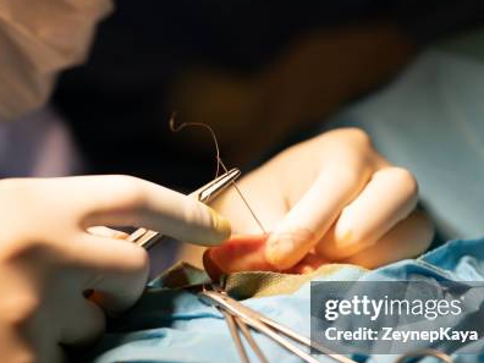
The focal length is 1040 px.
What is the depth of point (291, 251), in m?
0.434
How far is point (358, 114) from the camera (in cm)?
59.2
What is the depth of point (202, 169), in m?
0.617
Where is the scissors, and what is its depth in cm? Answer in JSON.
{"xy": [133, 237], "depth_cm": 41.7}
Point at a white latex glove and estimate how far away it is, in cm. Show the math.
Pixel: (331, 204)
Edge pixels: (219, 199), (429, 221)
Span in the image = √((429 - 219)² + (221 - 199)²) = 211 px
Physical span ≈ 9.4 cm
Depth = focal length × physical span / span in the image = 1040 × 9.4 / 211 = 46.3 cm
